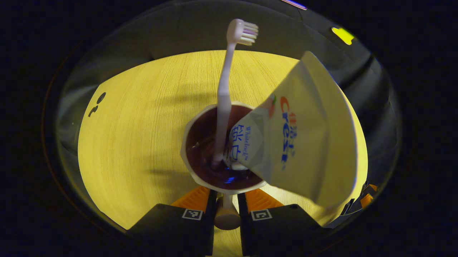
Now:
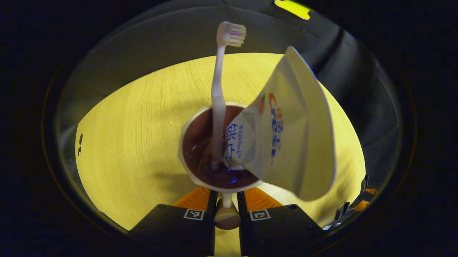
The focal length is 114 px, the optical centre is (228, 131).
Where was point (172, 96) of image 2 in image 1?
[249, 74]
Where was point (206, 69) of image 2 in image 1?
[273, 62]
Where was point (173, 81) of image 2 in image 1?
[245, 62]
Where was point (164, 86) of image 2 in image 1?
[237, 63]
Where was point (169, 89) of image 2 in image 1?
[243, 67]
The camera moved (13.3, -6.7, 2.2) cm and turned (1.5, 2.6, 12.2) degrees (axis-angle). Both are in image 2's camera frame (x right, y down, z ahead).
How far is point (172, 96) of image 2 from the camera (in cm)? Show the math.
Match in image 1: (249, 74)
Lens distortion: too large to triangulate
Depth by eye: about 22.7 cm
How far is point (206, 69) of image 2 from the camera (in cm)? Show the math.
Match in image 1: (273, 62)
Lens distortion: too large to triangulate
Depth by eye: about 26.6 cm
